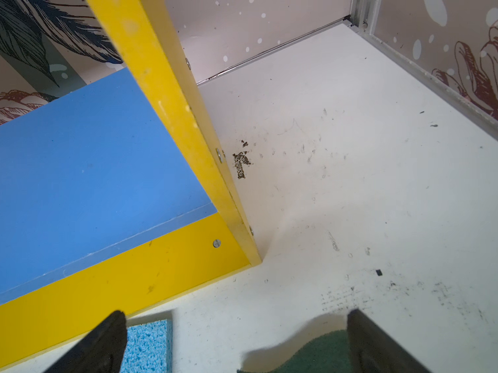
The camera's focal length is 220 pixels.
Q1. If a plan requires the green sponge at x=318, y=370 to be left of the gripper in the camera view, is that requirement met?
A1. no

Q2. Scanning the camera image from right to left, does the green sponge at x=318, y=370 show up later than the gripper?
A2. no

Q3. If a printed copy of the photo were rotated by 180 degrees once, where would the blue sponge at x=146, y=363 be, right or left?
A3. right

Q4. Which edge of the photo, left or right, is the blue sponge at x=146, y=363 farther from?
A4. right

